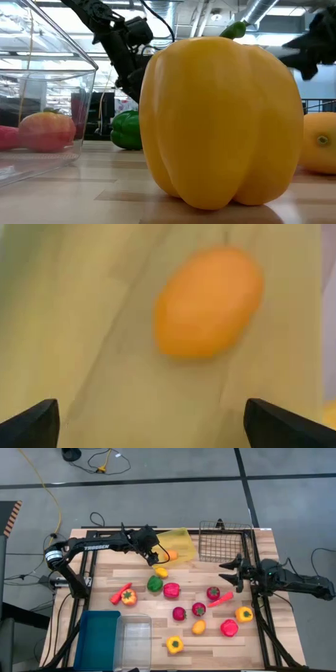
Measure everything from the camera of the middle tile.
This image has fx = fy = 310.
Question: Need to align with the orange lemon at (x=209, y=302): what's my horizontal and vertical correction? [m]
Answer: It needs 0.039 m right and 0.026 m up.

Question: Estimate the camera's range to the orange lemon at (x=209, y=302). [m]
Answer: Roughly 0.179 m from the viewpoint.

